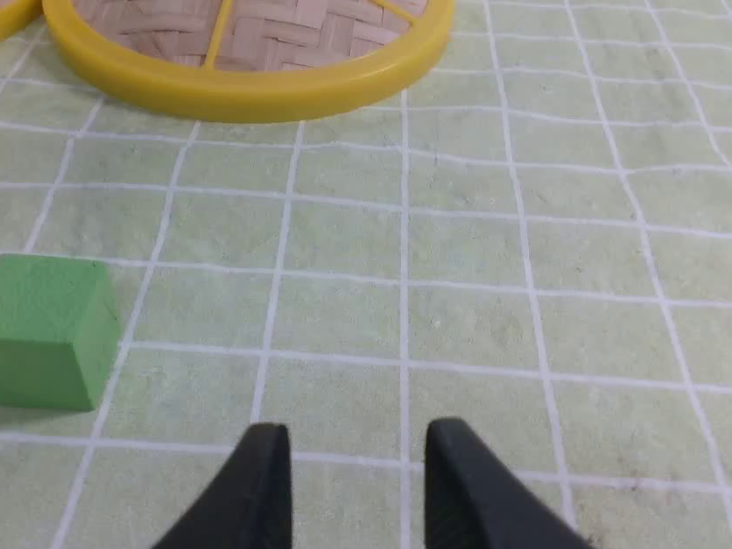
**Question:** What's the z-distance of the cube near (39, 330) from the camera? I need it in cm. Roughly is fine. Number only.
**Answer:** 23

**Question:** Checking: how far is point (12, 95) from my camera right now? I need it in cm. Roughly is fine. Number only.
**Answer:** 37

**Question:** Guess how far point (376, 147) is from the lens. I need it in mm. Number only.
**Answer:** 357

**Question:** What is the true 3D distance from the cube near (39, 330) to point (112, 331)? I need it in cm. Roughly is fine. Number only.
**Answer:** 4

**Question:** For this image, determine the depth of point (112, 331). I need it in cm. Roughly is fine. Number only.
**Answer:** 26

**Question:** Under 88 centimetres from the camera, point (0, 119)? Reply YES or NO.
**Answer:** YES.

